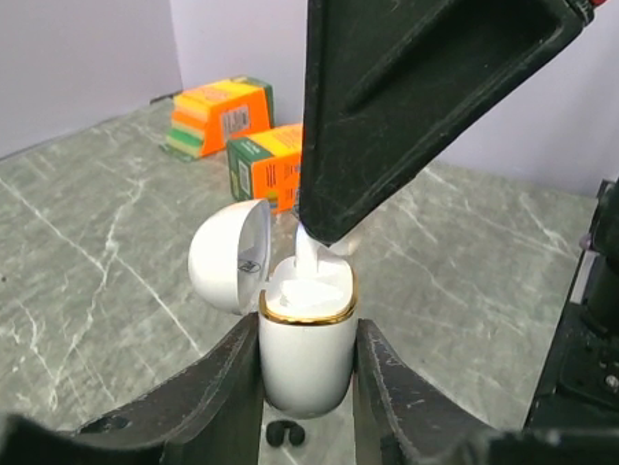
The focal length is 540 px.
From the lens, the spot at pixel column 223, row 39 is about 35.2 in away.
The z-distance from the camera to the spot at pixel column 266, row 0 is 32.1 in.
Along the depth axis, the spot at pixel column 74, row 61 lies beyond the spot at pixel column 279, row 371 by 27.6 in.
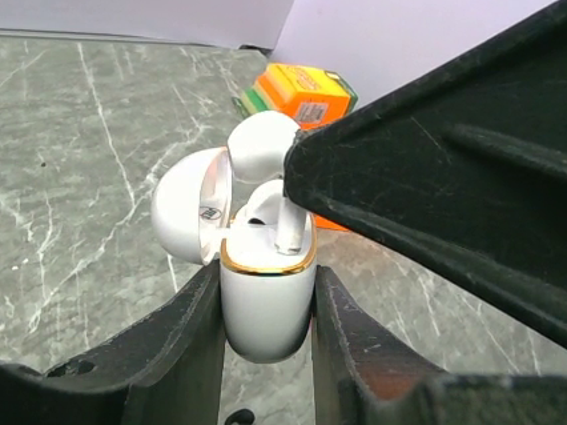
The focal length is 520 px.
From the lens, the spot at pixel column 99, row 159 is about 21.2 in away.
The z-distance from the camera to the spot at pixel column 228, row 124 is 27.1 in.
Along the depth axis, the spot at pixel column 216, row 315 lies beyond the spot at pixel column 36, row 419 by 2.9 in.
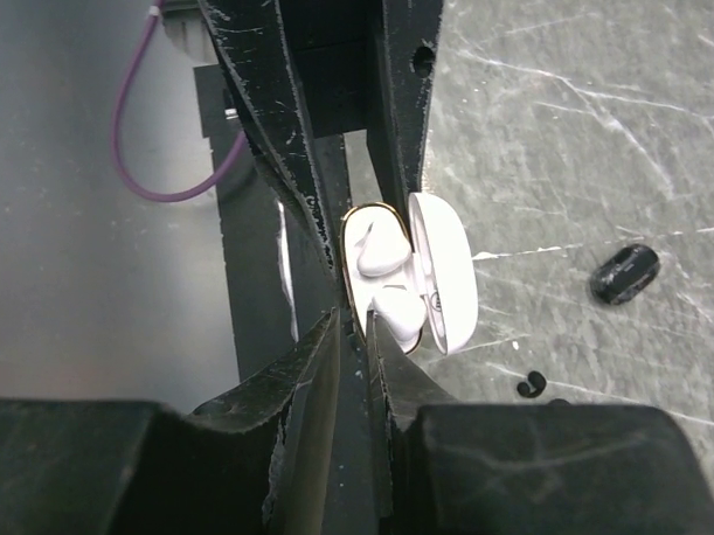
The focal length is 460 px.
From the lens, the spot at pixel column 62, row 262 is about 15.8 in away.
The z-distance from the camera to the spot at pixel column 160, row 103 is 16.2 in.
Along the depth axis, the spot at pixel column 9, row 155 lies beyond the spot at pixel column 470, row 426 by 14.6 in.
